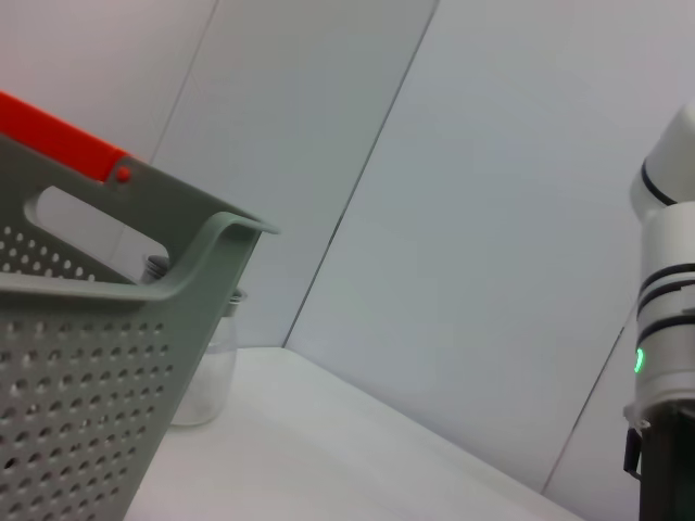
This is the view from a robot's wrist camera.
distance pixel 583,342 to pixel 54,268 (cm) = 62.7
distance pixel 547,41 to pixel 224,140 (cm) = 45.3
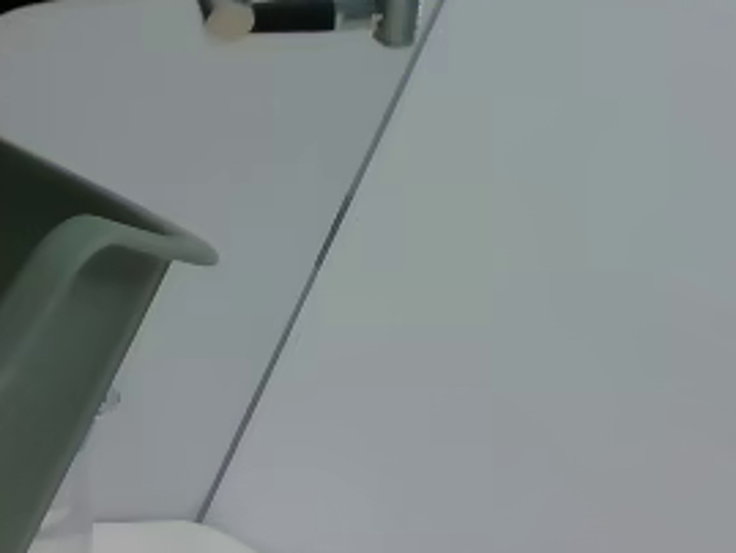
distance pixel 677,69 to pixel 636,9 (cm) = 4.0
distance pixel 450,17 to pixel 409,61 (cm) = 3.3
